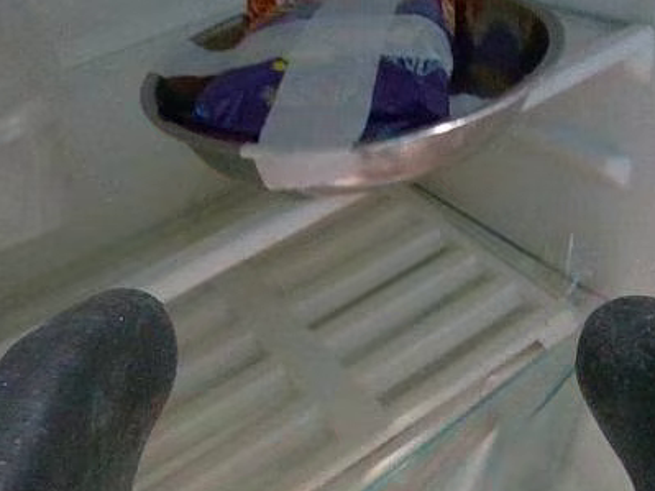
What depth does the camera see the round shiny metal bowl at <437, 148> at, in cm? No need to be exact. 21 cm
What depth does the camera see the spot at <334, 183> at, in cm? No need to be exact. 22 cm
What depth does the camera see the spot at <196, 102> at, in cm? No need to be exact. 26 cm
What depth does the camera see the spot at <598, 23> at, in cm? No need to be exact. 34 cm
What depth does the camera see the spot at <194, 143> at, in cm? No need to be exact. 22 cm
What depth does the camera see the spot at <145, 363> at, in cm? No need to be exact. 9 cm
